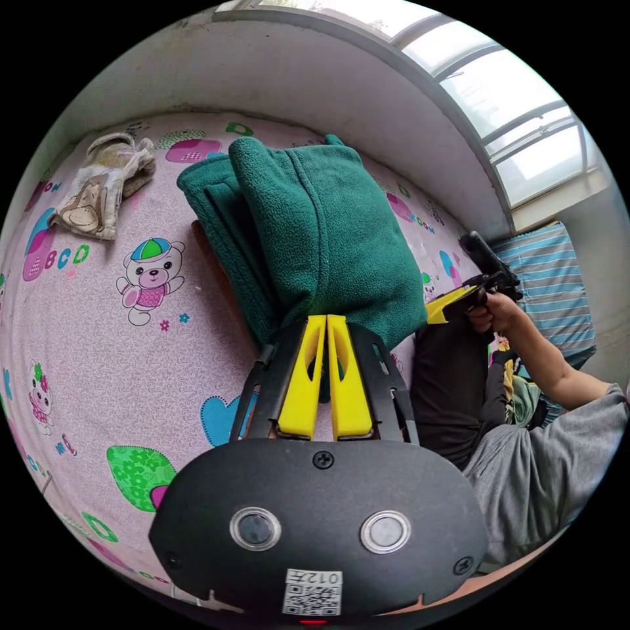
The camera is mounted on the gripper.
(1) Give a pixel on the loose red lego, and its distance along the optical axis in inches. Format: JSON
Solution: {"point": null, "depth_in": null}
(2) Give the pixel coordinates of a green fleece jacket. Format: JSON
Solution: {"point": [328, 223]}
